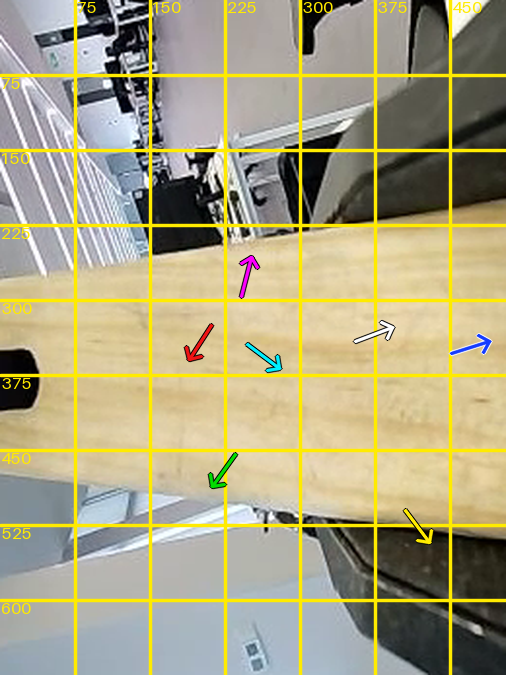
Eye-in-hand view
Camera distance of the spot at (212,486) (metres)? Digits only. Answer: 0.092
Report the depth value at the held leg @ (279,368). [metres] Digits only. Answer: 0.085
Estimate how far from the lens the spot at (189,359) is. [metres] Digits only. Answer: 0.093
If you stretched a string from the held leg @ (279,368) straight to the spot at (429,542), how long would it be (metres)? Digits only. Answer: 0.031
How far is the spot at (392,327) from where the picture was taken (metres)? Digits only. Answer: 0.075
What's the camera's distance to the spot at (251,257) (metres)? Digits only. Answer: 0.086
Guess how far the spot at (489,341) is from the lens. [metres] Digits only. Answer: 0.069
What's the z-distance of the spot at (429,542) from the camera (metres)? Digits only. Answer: 0.071
